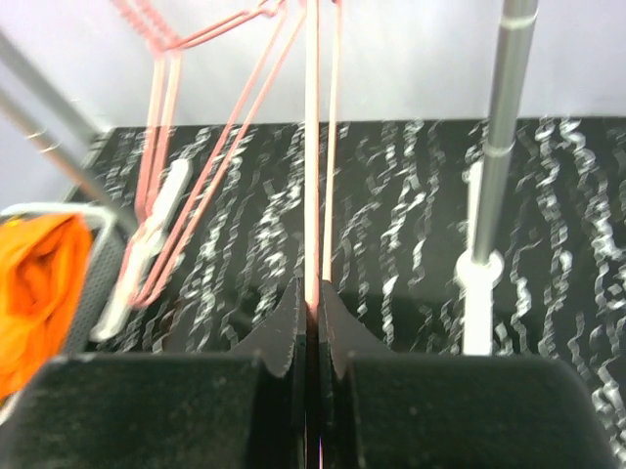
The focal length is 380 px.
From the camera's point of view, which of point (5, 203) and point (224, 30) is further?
point (5, 203)

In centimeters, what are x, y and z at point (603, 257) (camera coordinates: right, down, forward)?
(38.7, 2.5, 51.2)

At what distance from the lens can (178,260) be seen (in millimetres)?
676

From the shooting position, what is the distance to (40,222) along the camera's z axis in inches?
21.83

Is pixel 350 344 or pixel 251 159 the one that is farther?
pixel 251 159

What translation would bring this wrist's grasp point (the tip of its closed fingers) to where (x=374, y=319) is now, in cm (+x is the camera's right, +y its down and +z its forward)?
(8.2, 9.5, 39.1)

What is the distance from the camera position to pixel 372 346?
82 millimetres

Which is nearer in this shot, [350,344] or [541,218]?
[350,344]

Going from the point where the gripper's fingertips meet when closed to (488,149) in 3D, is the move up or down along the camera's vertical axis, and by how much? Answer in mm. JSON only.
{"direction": "up", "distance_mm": 98}

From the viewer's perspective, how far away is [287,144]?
0.767 metres

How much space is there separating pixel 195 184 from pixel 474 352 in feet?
1.909

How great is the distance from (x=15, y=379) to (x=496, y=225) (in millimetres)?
624

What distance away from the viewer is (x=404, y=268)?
571 mm

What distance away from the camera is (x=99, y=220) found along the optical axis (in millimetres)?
622

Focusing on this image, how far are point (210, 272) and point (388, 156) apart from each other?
373 millimetres

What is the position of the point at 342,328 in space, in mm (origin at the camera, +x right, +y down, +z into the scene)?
(6, 22, 94)

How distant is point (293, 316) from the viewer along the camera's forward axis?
0.102 m

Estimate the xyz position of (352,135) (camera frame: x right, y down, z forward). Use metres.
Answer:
(0.069, -0.200, 0.739)

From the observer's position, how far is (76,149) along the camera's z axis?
3.071 ft

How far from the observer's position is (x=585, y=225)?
54.1 centimetres

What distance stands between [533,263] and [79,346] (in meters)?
0.700

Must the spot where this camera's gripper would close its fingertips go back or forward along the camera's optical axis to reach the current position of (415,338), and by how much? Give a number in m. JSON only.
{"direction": "forward", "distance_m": 0.365}

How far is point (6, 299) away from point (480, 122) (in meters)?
0.780

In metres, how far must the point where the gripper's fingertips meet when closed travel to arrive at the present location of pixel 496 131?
0.248

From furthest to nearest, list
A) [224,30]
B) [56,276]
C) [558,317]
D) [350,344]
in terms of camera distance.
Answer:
1. [224,30]
2. [56,276]
3. [558,317]
4. [350,344]

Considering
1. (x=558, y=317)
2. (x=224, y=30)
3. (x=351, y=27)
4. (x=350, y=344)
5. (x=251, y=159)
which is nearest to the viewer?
(x=350, y=344)

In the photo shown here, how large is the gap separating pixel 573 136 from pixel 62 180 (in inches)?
42.25
